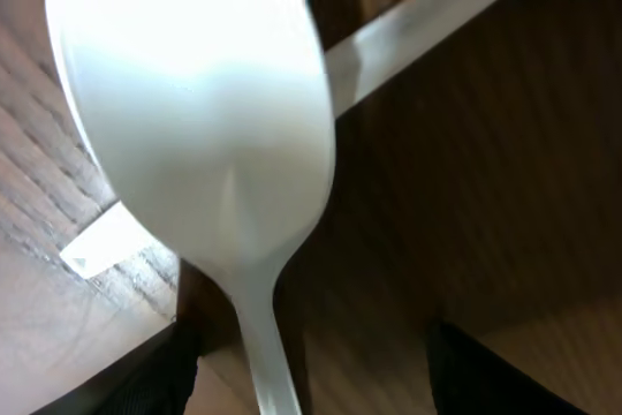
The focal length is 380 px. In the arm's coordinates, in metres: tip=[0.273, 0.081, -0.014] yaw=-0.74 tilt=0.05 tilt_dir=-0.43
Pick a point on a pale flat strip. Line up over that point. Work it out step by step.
Pale flat strip: pixel (399, 42)
Where the gripper would land: (303, 340)
Gap right in the picture ≈ 0.015 m
Gap up in the picture ≈ 0.071 m
Picture right, in the arm's axes = (cos(yaw), sin(yaw)) = (cos(-0.74), sin(-0.74)) = (0.738, -0.674)
Picture up, in the arm's axes = (-sin(yaw), cos(yaw)) = (0.674, 0.738)
Move = gap right × picture right + gap up × picture up = 0.015 × (0.738, -0.674) + 0.071 × (0.674, 0.738) = (0.059, 0.042) m
Goal = tip + move = (0.273, 0.081) + (0.059, 0.042) = (0.332, 0.123) m
Distance to move = √(0.059² + 0.042²) = 0.072 m
Lined up before the move (within 0.02 m)? 0.072 ≥ 0.02, so no
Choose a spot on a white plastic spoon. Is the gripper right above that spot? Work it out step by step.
White plastic spoon: pixel (207, 150)
Where the gripper would land: (303, 340)
Gap right in the picture ≈ -0.017 m
Gap up in the picture ≈ 0.054 m
Picture right, in the arm's axes = (cos(yaw), sin(yaw)) = (cos(-0.74), sin(-0.74)) = (0.738, -0.674)
Picture up, in the arm's axes = (-sin(yaw), cos(yaw)) = (0.674, 0.738)
Move = gap right × picture right + gap up × picture up = -0.017 × (0.738, -0.674) + 0.054 × (0.674, 0.738) = (0.024, 0.051) m
Goal = tip + move = (0.273, 0.081) + (0.024, 0.051) = (0.297, 0.132) m
Distance to move = √(0.024² + 0.051²) = 0.056 m
Lined up (within 0.02 m)? 0.056 ≥ 0.02, so no
